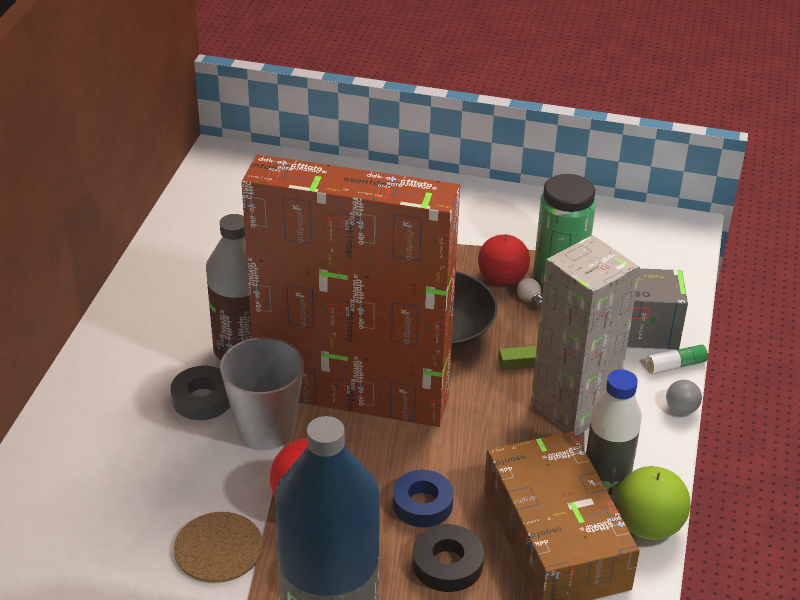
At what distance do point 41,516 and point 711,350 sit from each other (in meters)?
1.861

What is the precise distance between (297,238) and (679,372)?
50.1 centimetres

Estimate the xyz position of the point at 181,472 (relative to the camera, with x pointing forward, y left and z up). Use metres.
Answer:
(1.513, 0.235, -0.186)

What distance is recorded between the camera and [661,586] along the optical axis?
55.35 inches

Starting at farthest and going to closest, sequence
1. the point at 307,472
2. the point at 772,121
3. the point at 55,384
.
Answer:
the point at 772,121, the point at 55,384, the point at 307,472

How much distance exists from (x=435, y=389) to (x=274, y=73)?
23.61 inches

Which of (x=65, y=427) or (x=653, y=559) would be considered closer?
(x=653, y=559)

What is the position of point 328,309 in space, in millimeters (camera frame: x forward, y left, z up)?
(1496, 76, -10)

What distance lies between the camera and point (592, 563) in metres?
1.351

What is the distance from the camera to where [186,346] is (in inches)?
65.66

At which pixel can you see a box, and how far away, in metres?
(355, 282), 1.463 metres

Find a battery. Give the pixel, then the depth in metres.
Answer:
[677,358], 1.640 metres

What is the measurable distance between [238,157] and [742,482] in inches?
50.36

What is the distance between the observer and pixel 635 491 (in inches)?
55.86

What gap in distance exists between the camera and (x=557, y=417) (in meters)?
1.568

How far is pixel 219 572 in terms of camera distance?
1.403 metres

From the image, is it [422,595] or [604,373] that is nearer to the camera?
[422,595]

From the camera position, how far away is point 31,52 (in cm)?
145.7

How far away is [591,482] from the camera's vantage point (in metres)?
1.427
